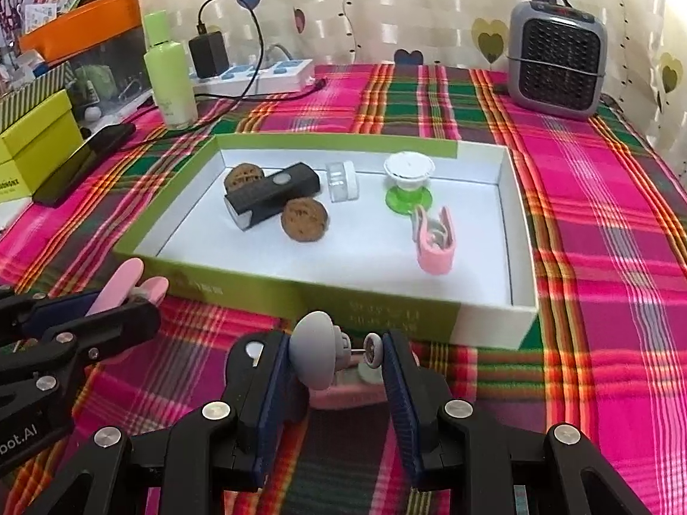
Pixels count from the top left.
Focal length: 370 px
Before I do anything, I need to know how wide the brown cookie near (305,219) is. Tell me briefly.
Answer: The brown cookie near (305,219): about 0.029 m.
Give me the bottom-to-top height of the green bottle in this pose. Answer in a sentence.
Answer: Its top is 0.144 m up.
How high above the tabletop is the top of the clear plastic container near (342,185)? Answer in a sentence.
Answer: It reaches 0.028 m.
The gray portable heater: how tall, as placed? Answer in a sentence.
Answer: It's 0.121 m tall.
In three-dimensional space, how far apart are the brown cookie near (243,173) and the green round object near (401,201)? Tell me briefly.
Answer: 0.116 m or so.
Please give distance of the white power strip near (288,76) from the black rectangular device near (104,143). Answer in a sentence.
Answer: I'd say 0.256 m.
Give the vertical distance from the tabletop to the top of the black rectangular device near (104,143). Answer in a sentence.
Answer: It reaches 0.017 m.
